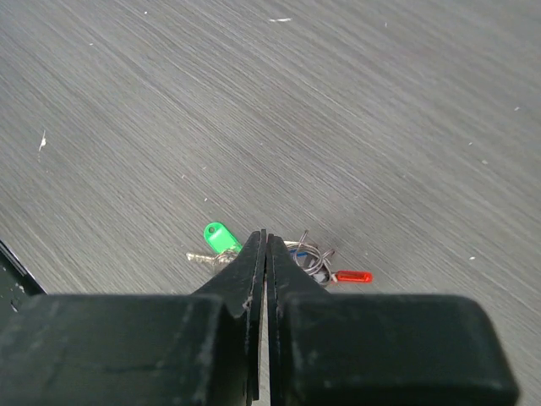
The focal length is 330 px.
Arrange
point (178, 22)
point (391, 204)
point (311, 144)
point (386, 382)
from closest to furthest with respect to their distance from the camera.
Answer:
point (386, 382), point (391, 204), point (311, 144), point (178, 22)

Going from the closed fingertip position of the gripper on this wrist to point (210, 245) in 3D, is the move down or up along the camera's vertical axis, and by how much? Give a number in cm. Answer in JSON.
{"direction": "down", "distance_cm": 2.2}

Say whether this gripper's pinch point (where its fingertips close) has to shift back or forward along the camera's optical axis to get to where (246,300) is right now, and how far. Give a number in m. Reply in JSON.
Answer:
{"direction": "back", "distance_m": 0.074}

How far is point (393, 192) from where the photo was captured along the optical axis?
0.306 meters

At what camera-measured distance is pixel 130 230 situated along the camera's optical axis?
1.061ft

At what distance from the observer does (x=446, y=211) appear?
0.975 feet

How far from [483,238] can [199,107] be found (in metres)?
0.298

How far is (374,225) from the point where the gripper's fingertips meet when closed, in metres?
0.179

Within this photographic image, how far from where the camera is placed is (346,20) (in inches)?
13.83

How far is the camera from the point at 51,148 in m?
0.353

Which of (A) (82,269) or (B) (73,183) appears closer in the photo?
(A) (82,269)

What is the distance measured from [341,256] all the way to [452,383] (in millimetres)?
274

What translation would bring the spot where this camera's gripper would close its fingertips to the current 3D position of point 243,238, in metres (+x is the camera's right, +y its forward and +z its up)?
(-0.024, 0.161, -0.015)

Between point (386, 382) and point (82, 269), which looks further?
point (82, 269)

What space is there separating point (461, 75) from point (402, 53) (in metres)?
0.062

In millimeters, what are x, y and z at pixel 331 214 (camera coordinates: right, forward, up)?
(56, 307, -11)

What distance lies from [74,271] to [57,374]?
13.45 inches

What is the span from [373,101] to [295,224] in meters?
0.146

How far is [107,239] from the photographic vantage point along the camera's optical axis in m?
0.324

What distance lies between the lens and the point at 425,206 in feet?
0.984

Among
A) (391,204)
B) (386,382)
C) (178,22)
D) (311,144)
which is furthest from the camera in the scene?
(178,22)

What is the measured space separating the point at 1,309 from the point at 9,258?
0.050 m

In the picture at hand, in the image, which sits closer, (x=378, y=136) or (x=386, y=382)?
(x=386, y=382)

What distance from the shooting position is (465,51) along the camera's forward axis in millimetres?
330

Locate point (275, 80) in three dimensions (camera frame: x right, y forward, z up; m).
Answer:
(0.004, 0.343, 0.127)

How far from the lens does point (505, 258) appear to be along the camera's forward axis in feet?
0.930

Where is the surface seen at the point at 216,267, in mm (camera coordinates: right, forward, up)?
(-51, 307, -60)
